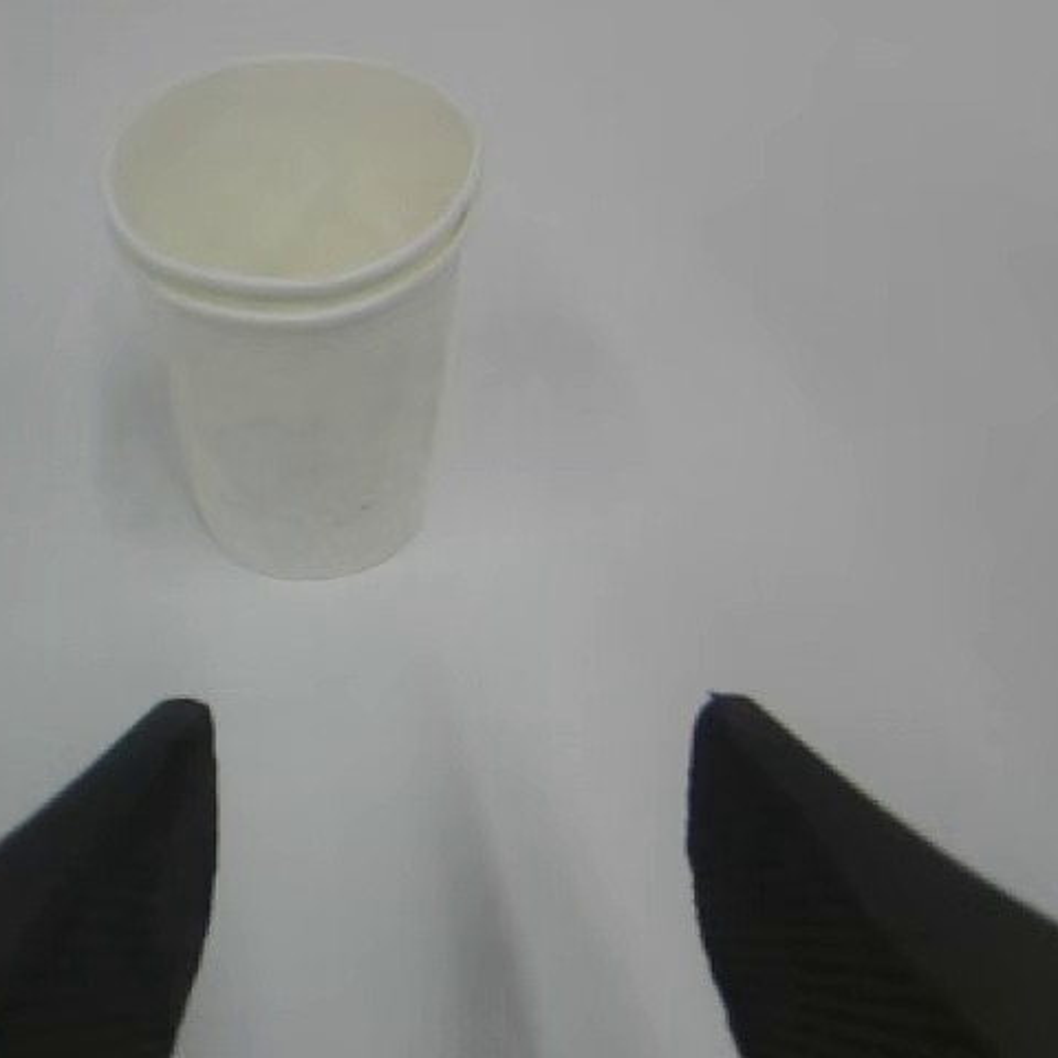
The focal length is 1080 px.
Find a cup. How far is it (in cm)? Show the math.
Position in the image: (287, 197)
Endpoints: (229, 553), (309, 59)
Size in pixels = sqrt((309 - 229)^2 + (553 - 59)^2) = 500 px
True size: about 10.3 cm
Distance from the camera = focal length * true size / size in pixels = 1080 * 10.3 / 500 = 22.2 cm
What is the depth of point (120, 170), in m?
0.188
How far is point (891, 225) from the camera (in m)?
0.344
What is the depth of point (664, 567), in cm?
24.4
